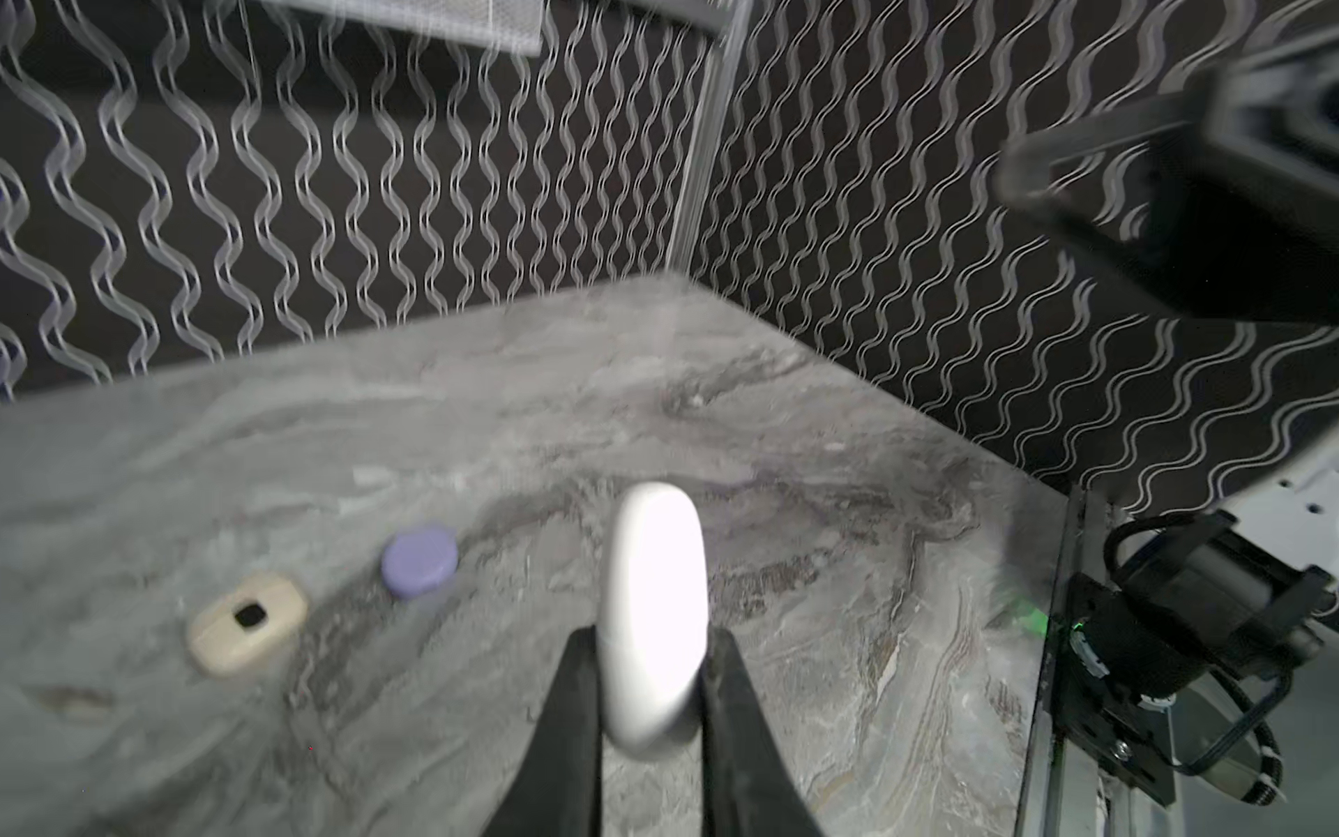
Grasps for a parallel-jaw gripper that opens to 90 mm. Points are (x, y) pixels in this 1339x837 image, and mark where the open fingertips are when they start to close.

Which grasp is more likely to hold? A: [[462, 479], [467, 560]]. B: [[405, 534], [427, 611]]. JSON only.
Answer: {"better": "B", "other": "slips"}

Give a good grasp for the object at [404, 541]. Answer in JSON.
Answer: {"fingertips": [[365, 582], [471, 555]]}

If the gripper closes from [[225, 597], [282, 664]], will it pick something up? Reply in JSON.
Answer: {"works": true}

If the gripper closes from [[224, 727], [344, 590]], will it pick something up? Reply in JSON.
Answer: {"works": false, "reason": "slips"}

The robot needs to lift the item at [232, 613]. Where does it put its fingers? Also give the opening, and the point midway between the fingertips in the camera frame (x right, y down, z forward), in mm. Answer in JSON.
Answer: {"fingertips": [[163, 697], [330, 582]], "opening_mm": 86, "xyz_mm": [-246, 139, 286]}

